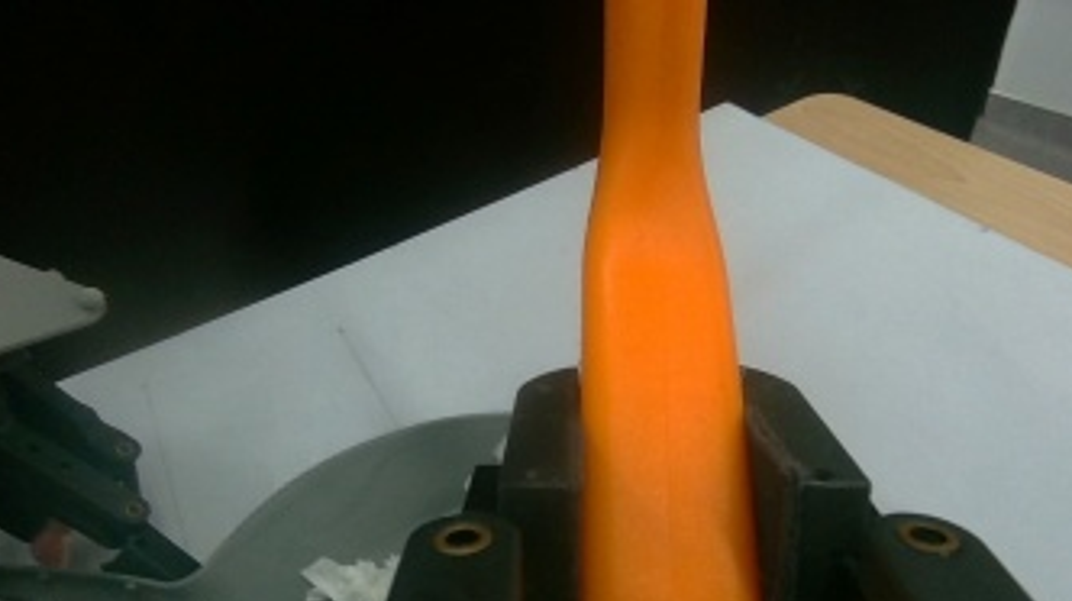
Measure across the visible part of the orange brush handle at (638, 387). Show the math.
Actual size ≈ 2.1 cm
Edge pixels: (582, 387), (737, 387)
Size in the image = 737 - 582 = 155 px
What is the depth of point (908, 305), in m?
0.32
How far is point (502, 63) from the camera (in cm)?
41.3
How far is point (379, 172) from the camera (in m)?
0.41
